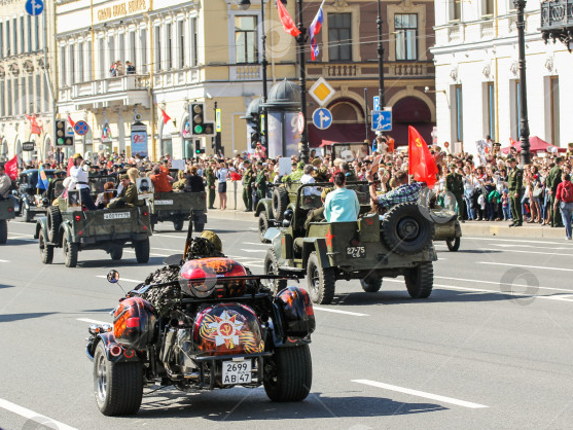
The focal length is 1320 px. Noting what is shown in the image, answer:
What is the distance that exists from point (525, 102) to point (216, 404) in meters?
24.7

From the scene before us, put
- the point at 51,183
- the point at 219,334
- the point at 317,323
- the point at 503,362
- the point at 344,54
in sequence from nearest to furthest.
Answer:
the point at 219,334, the point at 503,362, the point at 317,323, the point at 51,183, the point at 344,54

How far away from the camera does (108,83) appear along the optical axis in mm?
71110

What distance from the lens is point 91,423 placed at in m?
9.47

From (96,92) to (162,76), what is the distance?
6619 millimetres

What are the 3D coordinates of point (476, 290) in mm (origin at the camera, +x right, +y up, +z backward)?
(2602, -1034, -18112)

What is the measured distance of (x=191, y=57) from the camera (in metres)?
64.5

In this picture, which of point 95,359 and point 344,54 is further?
point 344,54

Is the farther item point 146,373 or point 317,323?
point 317,323

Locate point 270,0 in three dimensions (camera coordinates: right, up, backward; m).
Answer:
(-0.78, 10.19, -62.69)

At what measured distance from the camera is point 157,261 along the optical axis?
980 inches

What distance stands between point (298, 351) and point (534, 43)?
1420 inches

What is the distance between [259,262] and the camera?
23.2 m

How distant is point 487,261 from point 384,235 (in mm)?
6261

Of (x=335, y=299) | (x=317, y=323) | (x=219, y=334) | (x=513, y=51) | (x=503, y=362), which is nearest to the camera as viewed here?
(x=219, y=334)

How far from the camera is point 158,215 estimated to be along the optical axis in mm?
34027

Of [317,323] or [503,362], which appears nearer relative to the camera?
[503,362]

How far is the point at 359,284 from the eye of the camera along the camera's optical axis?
19.7 meters

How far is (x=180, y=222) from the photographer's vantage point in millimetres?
35007

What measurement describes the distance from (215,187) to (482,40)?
11.1 m

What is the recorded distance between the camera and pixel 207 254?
1063 cm

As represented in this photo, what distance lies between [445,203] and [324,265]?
40.9 feet

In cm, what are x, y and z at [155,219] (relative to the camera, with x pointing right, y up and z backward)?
(-335, -12, -3381)
